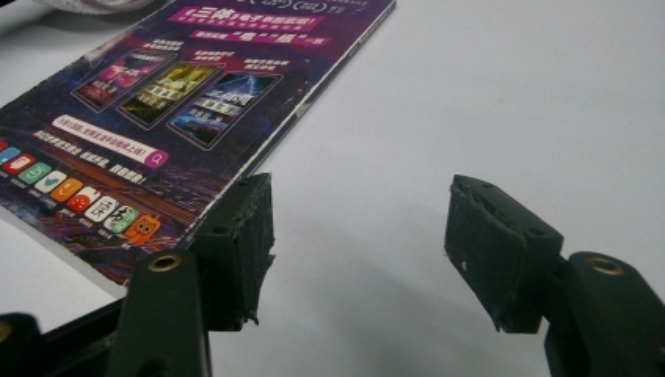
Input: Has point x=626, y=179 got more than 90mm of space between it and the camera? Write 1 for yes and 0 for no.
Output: 1
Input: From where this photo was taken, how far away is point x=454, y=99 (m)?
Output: 0.186m
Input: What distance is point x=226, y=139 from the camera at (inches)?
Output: 6.9in
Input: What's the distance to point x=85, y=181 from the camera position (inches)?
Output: 6.7in
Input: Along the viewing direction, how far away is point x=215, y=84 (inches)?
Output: 8.4in
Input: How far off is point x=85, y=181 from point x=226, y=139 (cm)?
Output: 7.3cm
